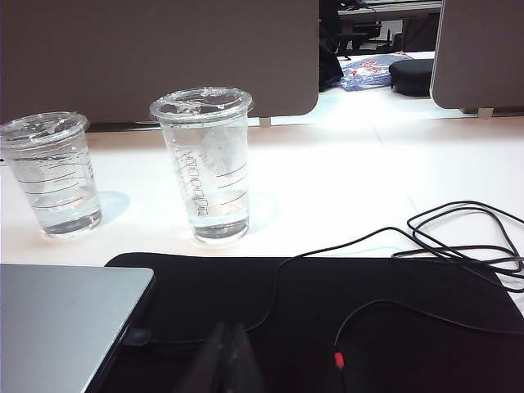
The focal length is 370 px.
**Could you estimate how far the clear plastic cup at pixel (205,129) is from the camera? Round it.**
Estimated at 13 inches.

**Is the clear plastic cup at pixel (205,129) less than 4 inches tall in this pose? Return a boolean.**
False

